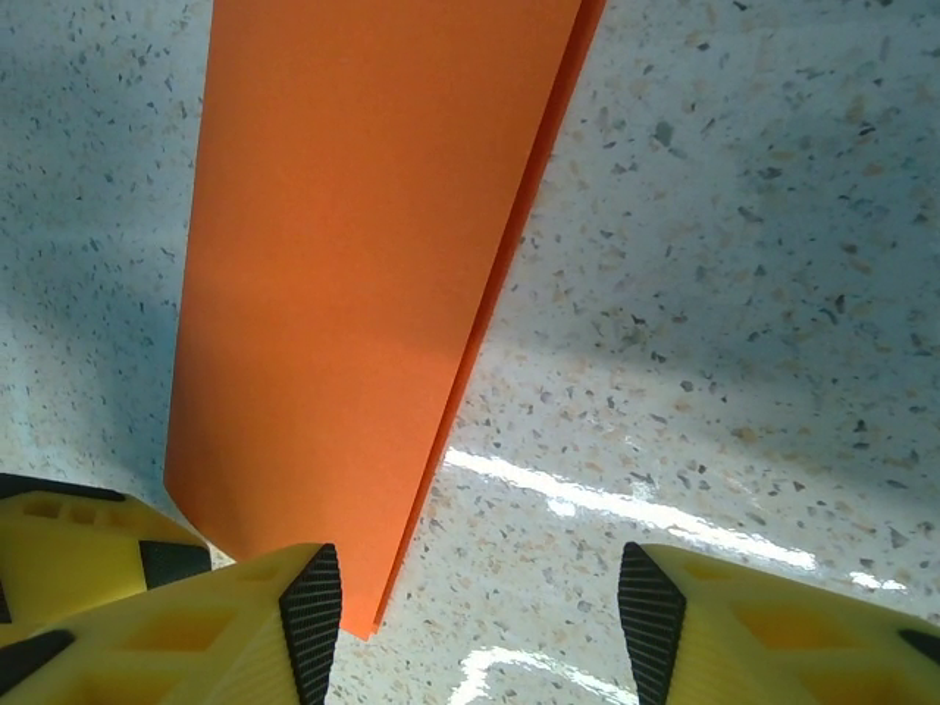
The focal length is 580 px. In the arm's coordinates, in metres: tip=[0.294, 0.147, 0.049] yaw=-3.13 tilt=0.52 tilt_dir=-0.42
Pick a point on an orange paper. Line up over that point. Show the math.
Orange paper: pixel (376, 138)
Where the gripper would land: (568, 469)
Gap right in the image ≈ -0.047 m
Gap up in the image ≈ 0.074 m
Image right, in the arm's axes = (cos(yaw), sin(yaw)) = (cos(-3.13), sin(-3.13)) = (-1.000, -0.012)
Image up, in the arm's axes = (-sin(yaw), cos(yaw)) = (0.012, -1.000)
Move = gap right * image right + gap up * image up = -0.047 * (-1.000, -0.012) + 0.074 * (0.012, -1.000) = (0.048, -0.073) m
Target = tip + move = (0.294, 0.147) + (0.048, -0.073) = (0.342, 0.074) m
Length of the move = sqrt(0.048^2 + (-0.073)^2) = 0.087 m
Lined up before the move (within 0.02 m)? 0.087 >= 0.02, so no
